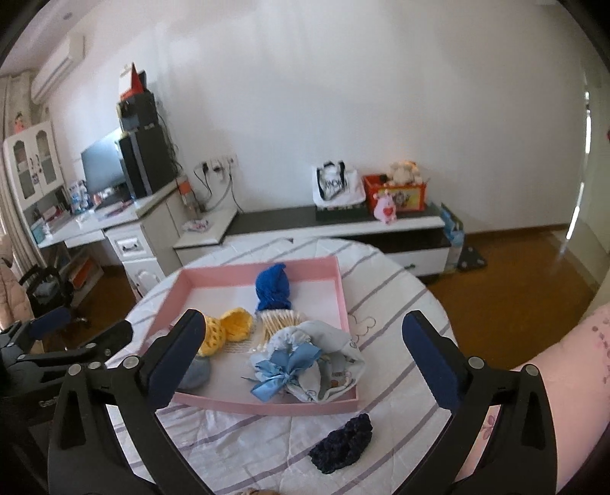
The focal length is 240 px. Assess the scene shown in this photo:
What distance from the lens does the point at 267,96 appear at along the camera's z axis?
3.865ft

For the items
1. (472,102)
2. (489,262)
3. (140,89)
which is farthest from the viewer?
(489,262)

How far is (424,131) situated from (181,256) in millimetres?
1743

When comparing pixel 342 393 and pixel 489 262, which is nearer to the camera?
pixel 342 393

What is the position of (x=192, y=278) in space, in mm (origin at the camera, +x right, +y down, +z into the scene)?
(-222, 66, 437)

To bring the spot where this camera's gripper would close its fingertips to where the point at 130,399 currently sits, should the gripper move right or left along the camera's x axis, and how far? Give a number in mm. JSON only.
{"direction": "left", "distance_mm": 51}

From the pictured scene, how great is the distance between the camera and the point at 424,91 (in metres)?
1.104

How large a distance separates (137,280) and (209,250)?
552 mm

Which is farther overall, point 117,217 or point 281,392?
point 117,217

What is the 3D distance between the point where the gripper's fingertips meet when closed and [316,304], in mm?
259

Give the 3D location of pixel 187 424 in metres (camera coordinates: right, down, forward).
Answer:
(-0.149, 0.231, 0.210)

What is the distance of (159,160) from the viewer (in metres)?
1.209

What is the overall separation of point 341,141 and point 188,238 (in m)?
1.112

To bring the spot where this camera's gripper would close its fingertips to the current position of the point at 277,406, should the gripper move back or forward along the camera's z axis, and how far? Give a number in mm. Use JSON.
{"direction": "forward", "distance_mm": 74}

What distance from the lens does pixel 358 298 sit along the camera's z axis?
37.9 centimetres

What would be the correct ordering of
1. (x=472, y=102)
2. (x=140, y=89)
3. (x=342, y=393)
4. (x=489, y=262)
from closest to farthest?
(x=342, y=393) → (x=140, y=89) → (x=472, y=102) → (x=489, y=262)

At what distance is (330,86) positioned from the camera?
114.0 centimetres

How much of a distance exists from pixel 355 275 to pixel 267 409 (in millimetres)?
285

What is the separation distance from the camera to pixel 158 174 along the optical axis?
3.962 feet

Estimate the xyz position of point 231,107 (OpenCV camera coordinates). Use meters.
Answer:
(-0.433, -0.842, 1.210)

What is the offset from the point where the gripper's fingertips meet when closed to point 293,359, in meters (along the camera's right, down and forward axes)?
(-0.009, 0.062, 0.056)

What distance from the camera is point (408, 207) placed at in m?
1.322

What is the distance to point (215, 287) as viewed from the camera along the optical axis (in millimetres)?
443

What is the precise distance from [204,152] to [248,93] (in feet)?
1.578

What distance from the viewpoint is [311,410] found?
0.208m

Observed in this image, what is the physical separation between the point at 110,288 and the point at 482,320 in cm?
301.8

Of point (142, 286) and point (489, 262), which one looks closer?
point (142, 286)
